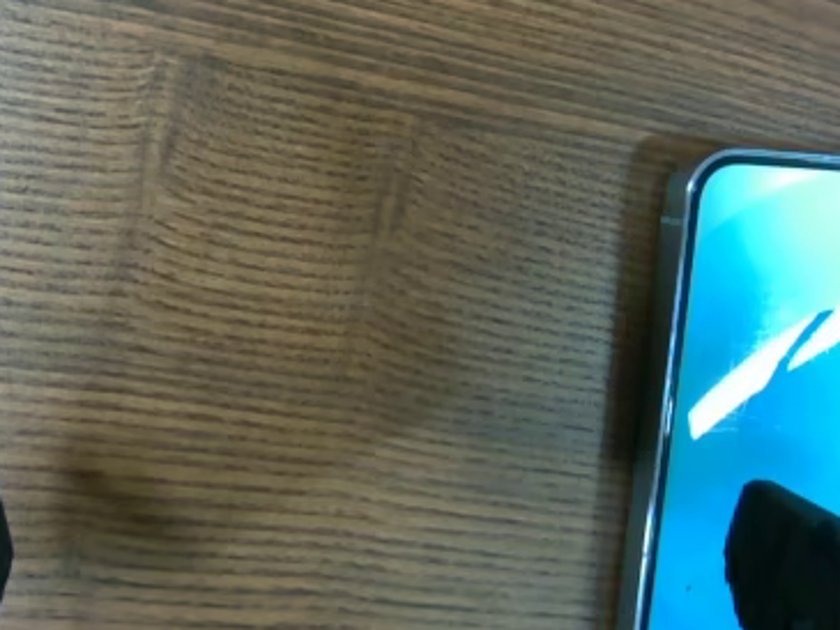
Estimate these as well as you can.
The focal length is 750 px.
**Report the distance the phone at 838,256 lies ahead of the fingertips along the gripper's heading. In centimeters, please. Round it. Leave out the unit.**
5

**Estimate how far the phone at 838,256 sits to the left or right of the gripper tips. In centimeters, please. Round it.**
right by 8

